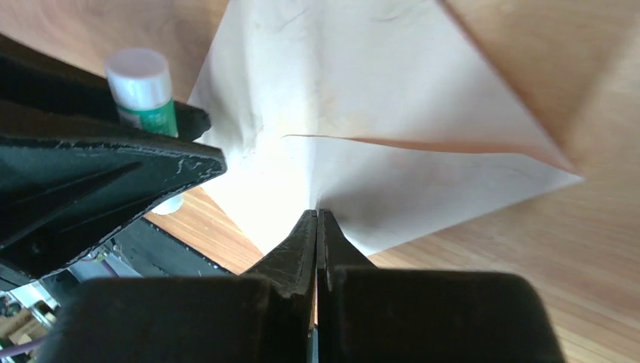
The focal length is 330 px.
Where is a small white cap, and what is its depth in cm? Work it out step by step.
Location: (136, 67)
Opposite edges: (133, 48), (143, 109)
Size in the image = √((143 − 133)² + (109 − 48)²) = 62 px
True size ≈ 2.1 cm
Distance = focal length × true size / size in the image = 330 × 2.1 / 62 = 11.2 cm
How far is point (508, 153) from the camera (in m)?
0.092
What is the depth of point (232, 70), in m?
0.132
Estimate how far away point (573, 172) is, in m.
0.085
